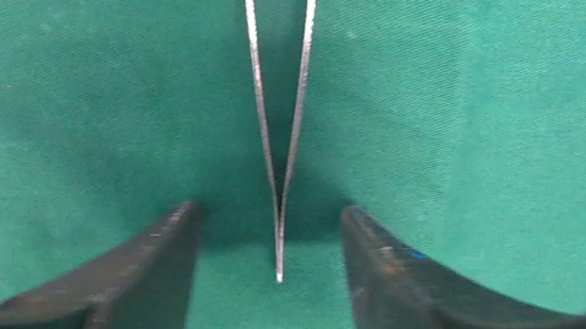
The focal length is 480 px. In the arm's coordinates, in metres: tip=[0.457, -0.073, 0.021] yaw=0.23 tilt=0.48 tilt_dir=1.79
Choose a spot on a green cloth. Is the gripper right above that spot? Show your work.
Green cloth: at (492, 100)
Going straight down, the gripper lands at: (268, 214)
Gap right in the image ≈ 0.062 m
Gap up in the image ≈ 0.039 m
Image right, in the arm's axes = (cos(yaw), sin(yaw)) = (cos(0.23), sin(0.23)) = (0.974, 0.228)
Image up, in the arm's axes = (-sin(yaw), cos(yaw)) = (-0.228, 0.974)
Move = gap right × image right + gap up × image up = 0.062 × (0.974, 0.228) + 0.039 × (-0.228, 0.974) = (0.051, 0.052) m
Goal = tip + move = (0.457, -0.073) + (0.051, 0.052) = (0.508, -0.021) m
Distance to move = √(0.051² + 0.052²) = 0.073 m
Lined up (within 0.02 m)? 0.073 ≥ 0.02, so no
